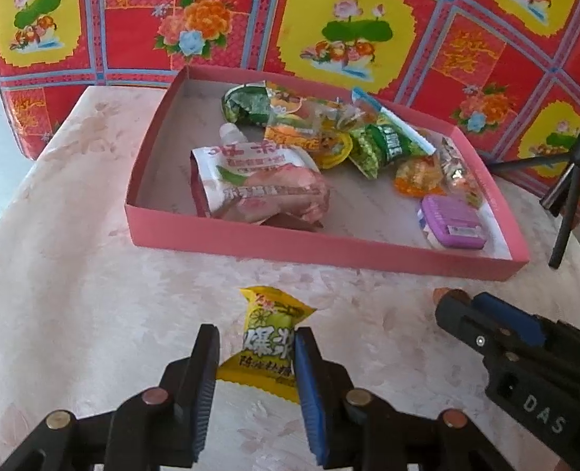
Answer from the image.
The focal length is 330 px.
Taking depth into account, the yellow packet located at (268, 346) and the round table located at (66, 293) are 10.9 centimetres apart.
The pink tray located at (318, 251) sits 17.1 centimetres from the camera.
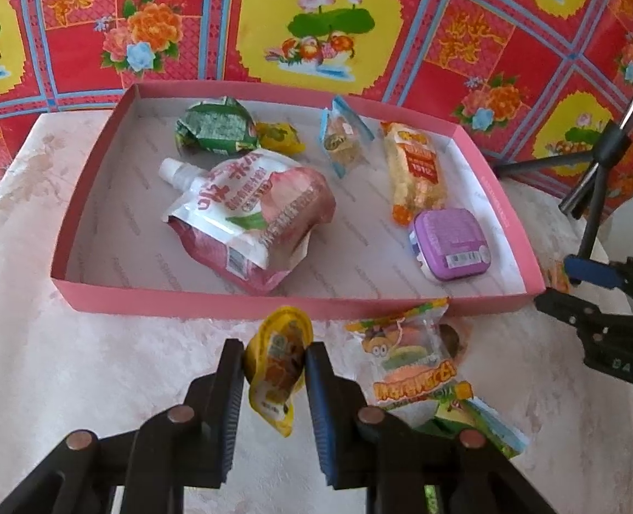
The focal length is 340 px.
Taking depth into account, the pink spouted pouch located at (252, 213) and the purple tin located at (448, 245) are 12.1 centimetres apart.
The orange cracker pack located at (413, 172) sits 22.4 centimetres from the camera.
